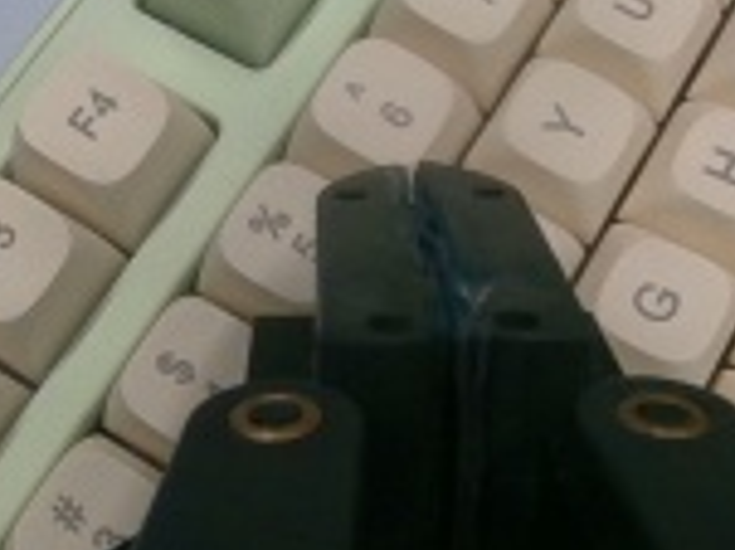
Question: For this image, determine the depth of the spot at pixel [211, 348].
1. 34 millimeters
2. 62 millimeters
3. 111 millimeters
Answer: 3

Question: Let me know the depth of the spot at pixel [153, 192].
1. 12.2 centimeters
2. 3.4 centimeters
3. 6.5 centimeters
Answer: 1

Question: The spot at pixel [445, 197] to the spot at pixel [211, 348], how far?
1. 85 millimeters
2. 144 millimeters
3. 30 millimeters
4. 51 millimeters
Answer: 3

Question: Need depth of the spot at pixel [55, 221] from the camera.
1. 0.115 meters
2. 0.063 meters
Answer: 1

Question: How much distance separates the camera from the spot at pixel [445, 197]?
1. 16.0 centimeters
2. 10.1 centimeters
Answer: 2

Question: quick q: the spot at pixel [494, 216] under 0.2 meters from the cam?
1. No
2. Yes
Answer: 2

